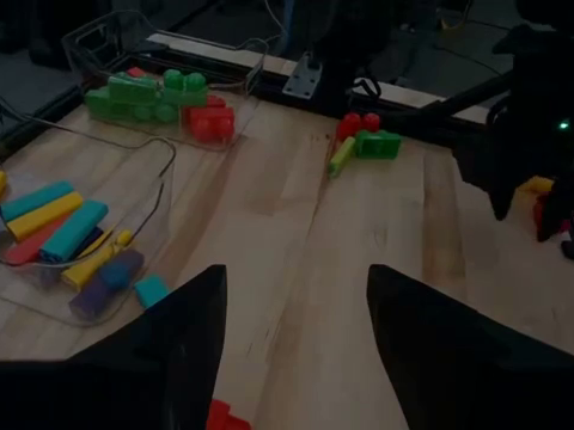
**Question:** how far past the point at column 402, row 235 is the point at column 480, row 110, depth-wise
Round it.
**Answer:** 27 cm

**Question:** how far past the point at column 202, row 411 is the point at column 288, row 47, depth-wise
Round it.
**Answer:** 260 cm

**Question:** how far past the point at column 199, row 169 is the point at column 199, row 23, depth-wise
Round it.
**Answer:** 248 cm

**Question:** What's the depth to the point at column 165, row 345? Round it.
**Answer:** 6 cm

